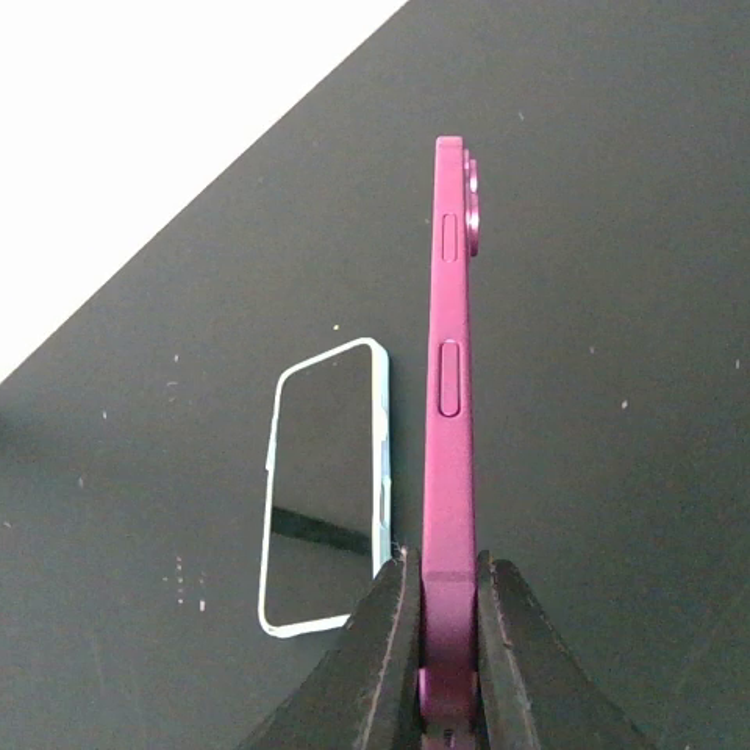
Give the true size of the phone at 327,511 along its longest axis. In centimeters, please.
That's around 15.2cm.
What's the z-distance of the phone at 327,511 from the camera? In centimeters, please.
I'd say 31.0cm.
